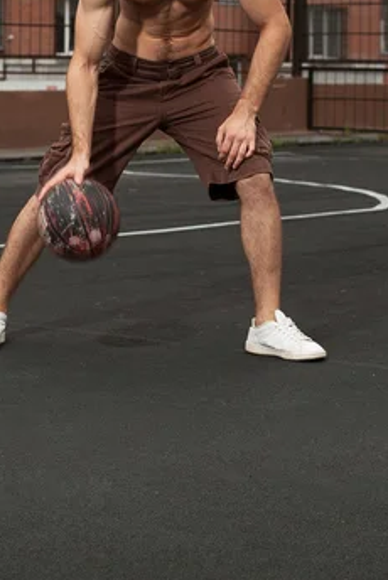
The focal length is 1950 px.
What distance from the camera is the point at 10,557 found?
14.4 feet

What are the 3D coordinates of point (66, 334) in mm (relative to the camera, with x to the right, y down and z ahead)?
(-510, 179, 7812)

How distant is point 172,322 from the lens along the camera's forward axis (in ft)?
26.8

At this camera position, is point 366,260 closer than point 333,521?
No

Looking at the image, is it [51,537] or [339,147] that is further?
[339,147]

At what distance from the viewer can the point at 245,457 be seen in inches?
217

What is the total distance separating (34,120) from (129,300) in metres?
12.9

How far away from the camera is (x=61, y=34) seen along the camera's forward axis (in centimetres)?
2508

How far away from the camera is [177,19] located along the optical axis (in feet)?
24.5

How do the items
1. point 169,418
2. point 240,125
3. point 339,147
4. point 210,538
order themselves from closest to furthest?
point 210,538 < point 169,418 < point 240,125 < point 339,147

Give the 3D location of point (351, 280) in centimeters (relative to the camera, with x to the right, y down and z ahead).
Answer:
(77, -5, 958)

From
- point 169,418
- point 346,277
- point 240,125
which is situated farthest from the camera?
point 346,277

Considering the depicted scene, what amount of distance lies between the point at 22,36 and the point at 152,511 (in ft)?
61.5

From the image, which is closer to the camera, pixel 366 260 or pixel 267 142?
pixel 267 142

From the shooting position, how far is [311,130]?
988 inches

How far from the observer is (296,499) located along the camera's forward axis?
197 inches

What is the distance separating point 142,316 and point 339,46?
2005cm

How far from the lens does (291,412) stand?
6.21m

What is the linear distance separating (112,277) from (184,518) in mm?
4871

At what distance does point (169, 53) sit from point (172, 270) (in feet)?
8.30

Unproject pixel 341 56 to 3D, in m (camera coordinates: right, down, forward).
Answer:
(2.06, -3.26, 27.19)

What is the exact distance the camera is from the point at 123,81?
754 cm

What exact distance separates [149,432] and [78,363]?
1.30m
